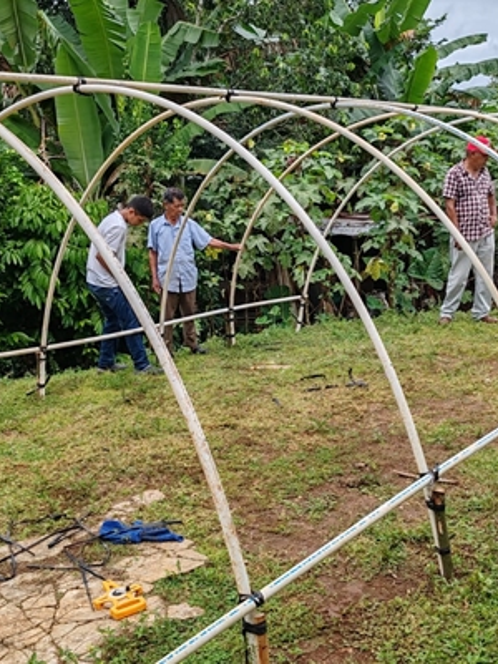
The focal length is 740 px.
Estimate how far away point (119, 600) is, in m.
3.289
